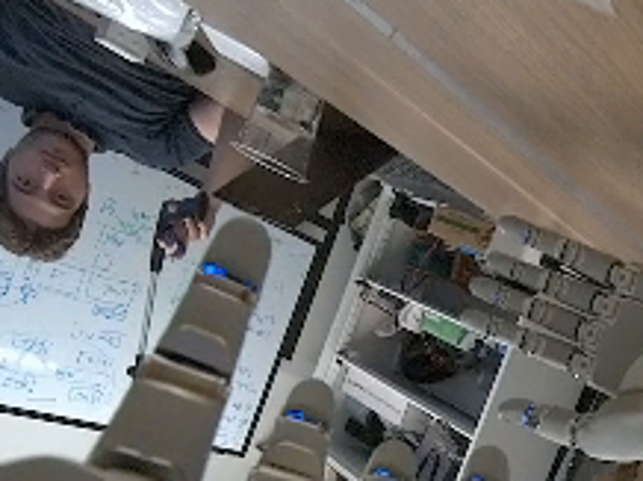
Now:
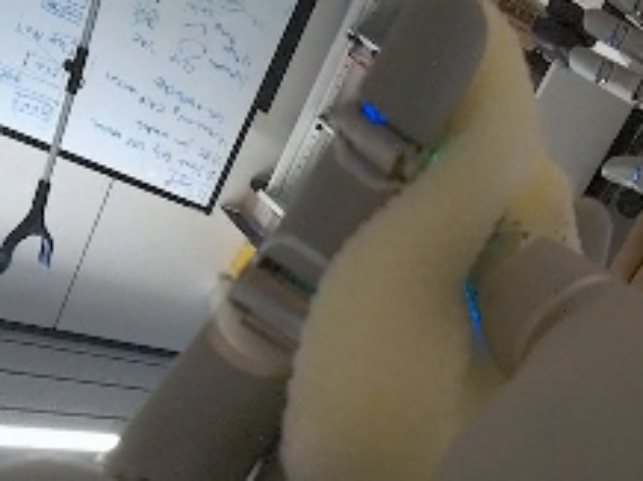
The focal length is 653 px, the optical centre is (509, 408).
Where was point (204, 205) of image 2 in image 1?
[239, 449]
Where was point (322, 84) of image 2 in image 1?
[339, 324]
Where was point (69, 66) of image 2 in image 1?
[120, 353]
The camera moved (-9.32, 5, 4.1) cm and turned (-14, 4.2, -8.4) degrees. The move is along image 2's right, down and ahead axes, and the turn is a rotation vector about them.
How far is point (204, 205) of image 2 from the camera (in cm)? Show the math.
Match in image 1: (239, 449)
Lens distortion: small, but non-square pixels can throw off triangulation
Estimated depth ≈ 219.2 cm
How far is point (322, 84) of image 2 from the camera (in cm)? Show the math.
Match in image 1: (339, 324)
Lens distortion: small, but non-square pixels can throw off triangulation
Estimated depth ≈ 234.0 cm
